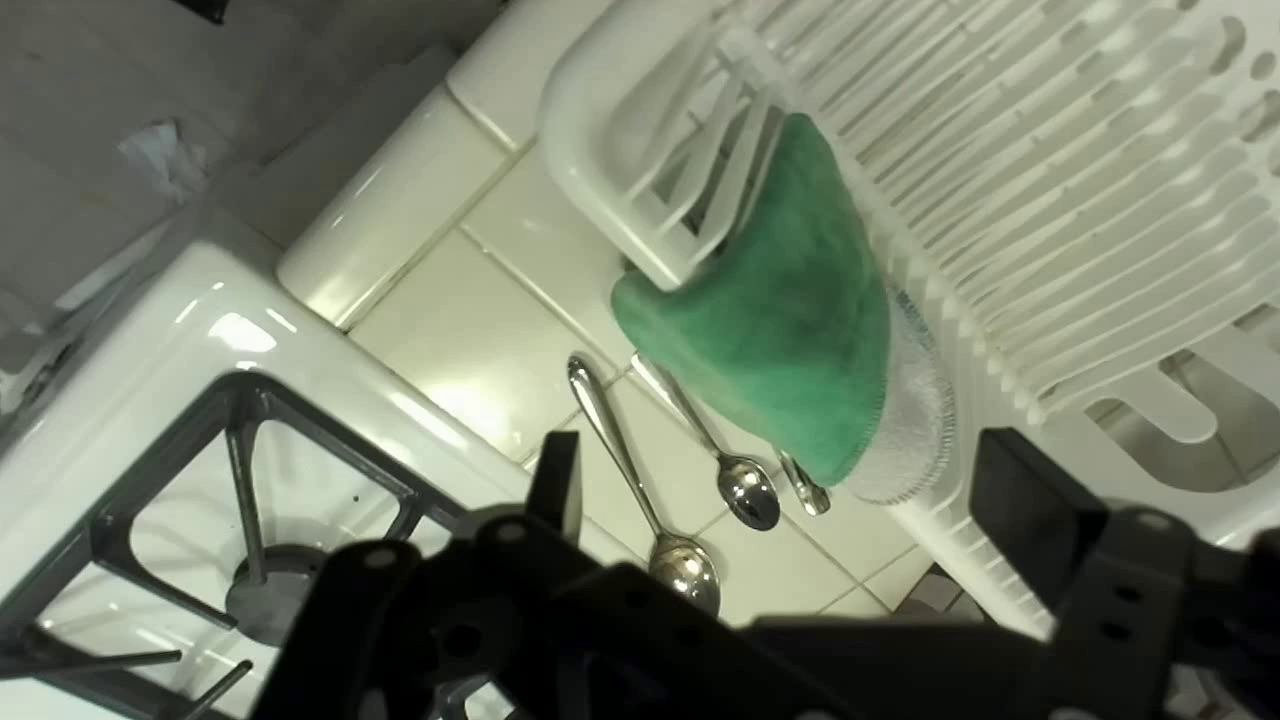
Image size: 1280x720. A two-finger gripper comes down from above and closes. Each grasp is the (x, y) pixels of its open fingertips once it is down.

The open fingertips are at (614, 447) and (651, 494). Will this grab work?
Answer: No

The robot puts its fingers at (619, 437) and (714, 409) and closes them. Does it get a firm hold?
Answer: No

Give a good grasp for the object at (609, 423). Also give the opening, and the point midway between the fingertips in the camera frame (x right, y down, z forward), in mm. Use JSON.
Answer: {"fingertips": [[618, 501], [664, 479]], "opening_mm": 29, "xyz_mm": [-2, 71, 415]}

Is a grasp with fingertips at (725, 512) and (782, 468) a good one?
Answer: Yes

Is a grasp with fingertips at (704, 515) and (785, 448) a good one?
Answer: Yes

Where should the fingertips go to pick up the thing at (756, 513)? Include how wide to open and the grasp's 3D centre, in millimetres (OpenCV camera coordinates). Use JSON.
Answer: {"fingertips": [[707, 516], [791, 458]], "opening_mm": 60, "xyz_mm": [59, 70, 419]}

